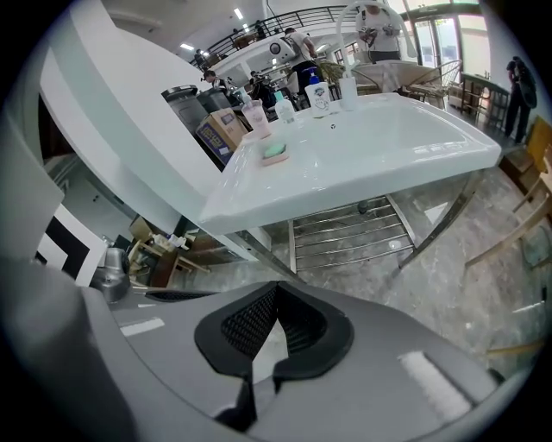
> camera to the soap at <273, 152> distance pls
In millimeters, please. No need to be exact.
406
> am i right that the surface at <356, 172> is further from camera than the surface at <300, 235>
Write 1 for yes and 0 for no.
0
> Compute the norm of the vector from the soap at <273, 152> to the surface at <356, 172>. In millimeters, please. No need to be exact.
316
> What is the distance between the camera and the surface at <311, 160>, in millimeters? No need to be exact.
380
